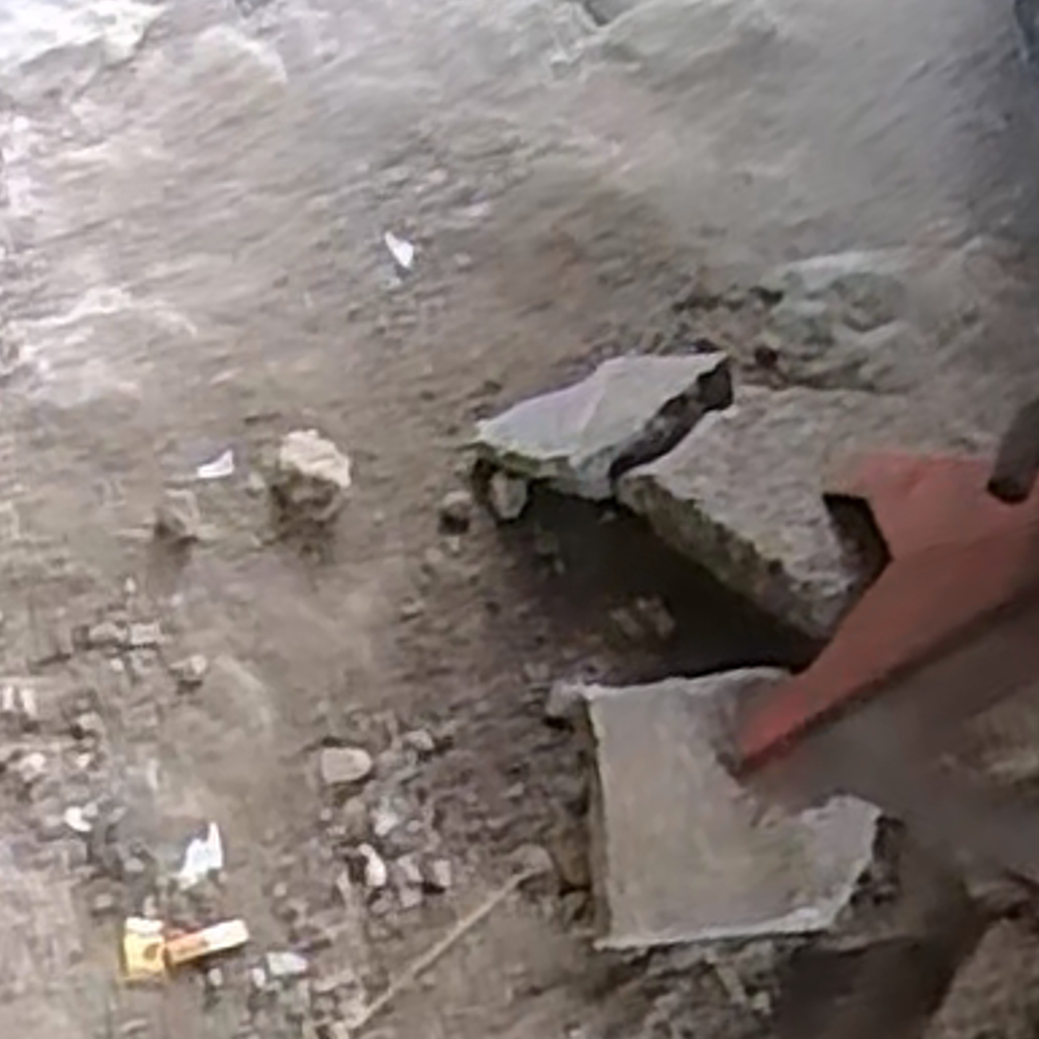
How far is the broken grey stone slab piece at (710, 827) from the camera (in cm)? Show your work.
Opposite edges: (586, 813), (876, 813)
Physical size ≈ 11.4 cm
Apparent size = 876 - 586 = 290 px
Focal length ≈ 1750 px
Depth = focal length · physical size / apparent size = 1750 · 11.4 / 290 = 68.8 cm
